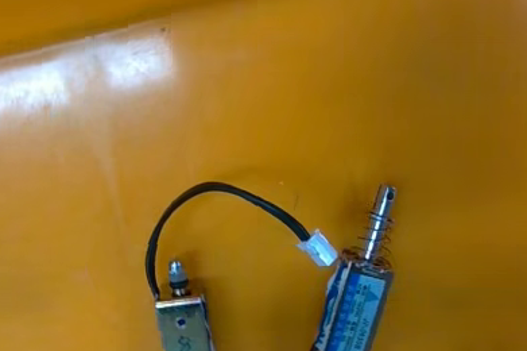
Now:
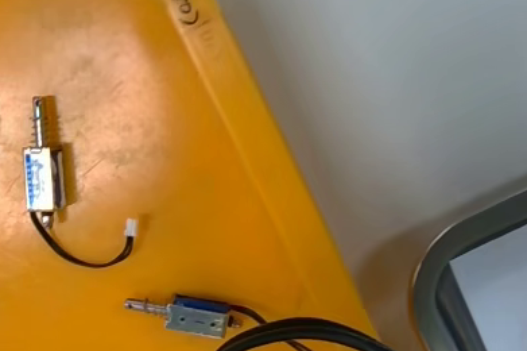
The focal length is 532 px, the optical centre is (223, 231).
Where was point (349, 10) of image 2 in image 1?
out of view
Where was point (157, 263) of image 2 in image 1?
out of view
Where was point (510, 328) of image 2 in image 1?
out of view
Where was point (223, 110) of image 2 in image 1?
out of view
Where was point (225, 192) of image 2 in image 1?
out of view
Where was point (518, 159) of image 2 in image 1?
out of view
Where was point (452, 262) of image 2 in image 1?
out of view
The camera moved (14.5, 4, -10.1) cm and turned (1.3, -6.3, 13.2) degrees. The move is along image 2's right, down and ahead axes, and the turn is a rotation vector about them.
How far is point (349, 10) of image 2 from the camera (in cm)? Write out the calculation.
In image 1: out of view, so can't triangulate
Estimated depth ≈ 23.6 cm
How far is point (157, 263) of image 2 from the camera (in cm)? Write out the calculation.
In image 1: out of view, so can't triangulate
Estimated depth ≈ 26.8 cm
